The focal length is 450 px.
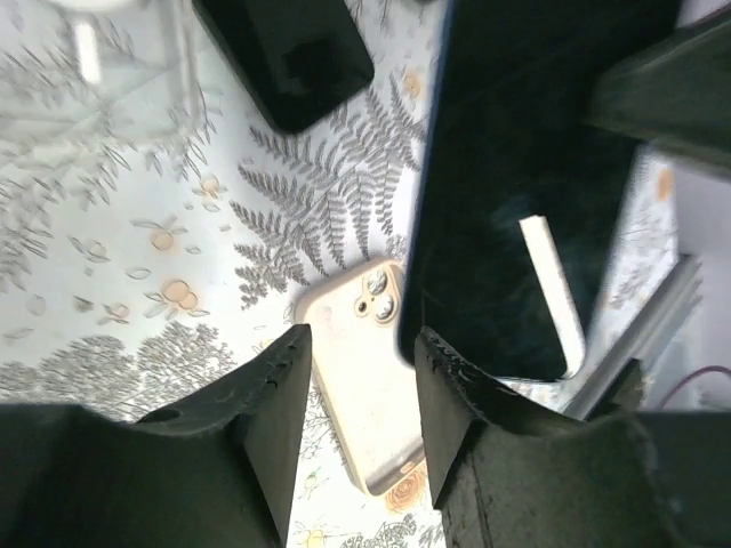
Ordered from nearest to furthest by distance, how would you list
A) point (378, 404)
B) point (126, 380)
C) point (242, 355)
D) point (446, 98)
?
point (446, 98), point (126, 380), point (242, 355), point (378, 404)

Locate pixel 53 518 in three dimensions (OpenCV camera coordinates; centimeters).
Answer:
(-2.4, 1.8, 3.4)

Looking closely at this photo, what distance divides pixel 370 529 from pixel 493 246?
0.821 ft

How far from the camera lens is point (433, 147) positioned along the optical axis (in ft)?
0.47

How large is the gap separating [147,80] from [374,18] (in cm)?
13.1

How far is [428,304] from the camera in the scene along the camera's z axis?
15.2 centimetres

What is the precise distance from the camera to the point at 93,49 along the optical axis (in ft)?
0.57

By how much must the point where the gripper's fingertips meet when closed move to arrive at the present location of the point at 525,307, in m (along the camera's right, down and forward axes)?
(0.058, -0.009, 0.007)

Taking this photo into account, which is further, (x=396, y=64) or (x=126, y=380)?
(x=396, y=64)

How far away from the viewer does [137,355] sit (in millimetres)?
200

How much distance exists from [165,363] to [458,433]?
0.551ft

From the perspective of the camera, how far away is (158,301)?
20.2cm

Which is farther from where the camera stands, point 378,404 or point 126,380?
point 378,404

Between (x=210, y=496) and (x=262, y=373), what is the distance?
0.135 ft

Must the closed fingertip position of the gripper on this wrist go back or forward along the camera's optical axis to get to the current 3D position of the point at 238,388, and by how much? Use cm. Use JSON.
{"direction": "back", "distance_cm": 5.9}

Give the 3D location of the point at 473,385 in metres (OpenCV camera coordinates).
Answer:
(0.022, 0.022, 0.093)

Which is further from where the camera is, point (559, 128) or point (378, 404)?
point (378, 404)

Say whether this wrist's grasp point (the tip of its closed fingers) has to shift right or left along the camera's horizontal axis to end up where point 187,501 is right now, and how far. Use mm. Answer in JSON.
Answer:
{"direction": "left", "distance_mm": 21}

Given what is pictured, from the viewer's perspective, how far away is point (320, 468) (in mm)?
275

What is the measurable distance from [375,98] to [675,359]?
63.1cm

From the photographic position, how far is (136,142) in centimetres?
18.7

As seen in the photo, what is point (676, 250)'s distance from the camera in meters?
0.64

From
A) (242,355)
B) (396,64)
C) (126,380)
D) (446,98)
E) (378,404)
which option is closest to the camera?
(446,98)

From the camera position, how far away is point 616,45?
132 mm

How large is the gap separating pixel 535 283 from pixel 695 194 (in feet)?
1.91

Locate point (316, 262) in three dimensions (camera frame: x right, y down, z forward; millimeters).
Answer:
(-28, -9, 251)

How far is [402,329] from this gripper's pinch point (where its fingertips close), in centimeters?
1.5
